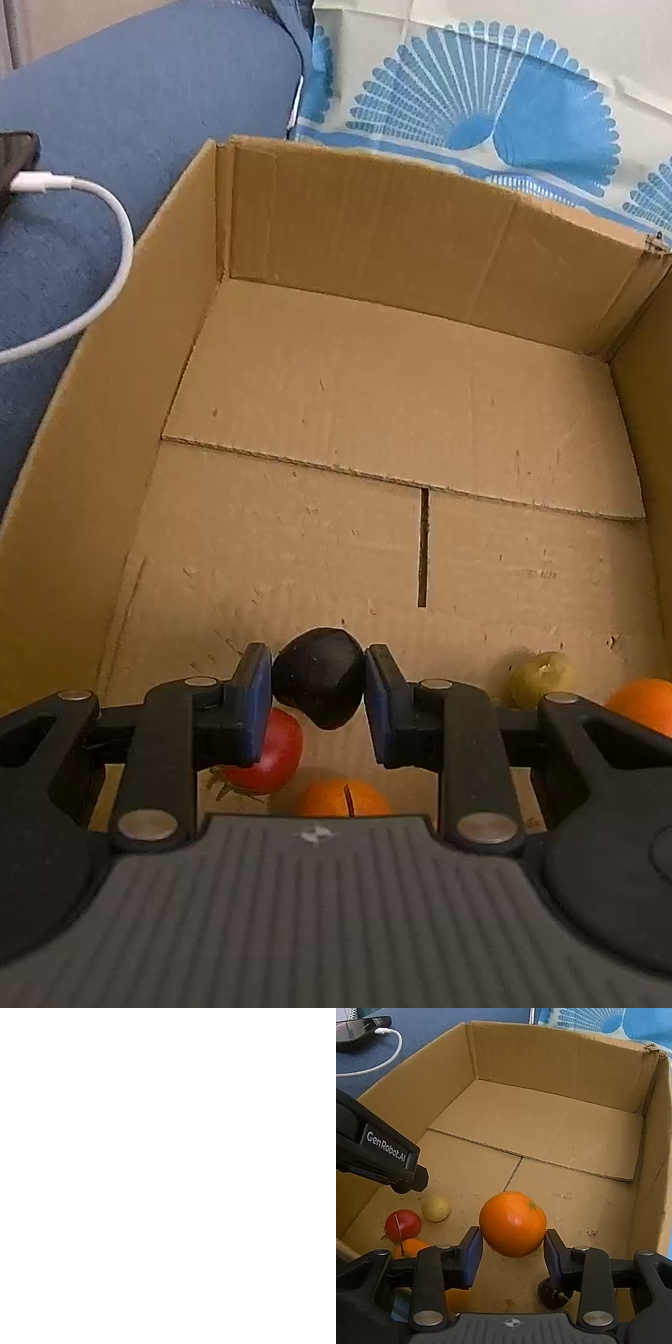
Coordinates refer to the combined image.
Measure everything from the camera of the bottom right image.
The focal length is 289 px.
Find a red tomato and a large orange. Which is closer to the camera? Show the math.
Red tomato: at (404, 1224), depth ≈ 24.5 cm
Large orange: at (512, 1223), depth ≈ 13.0 cm
Comparison: 13.0 < 24.5
Closer to the camera: large orange
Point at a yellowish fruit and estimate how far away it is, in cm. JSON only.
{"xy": [436, 1207], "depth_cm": 26.4}
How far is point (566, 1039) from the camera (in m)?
0.342
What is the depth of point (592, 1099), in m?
0.387
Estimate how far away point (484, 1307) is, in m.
0.215
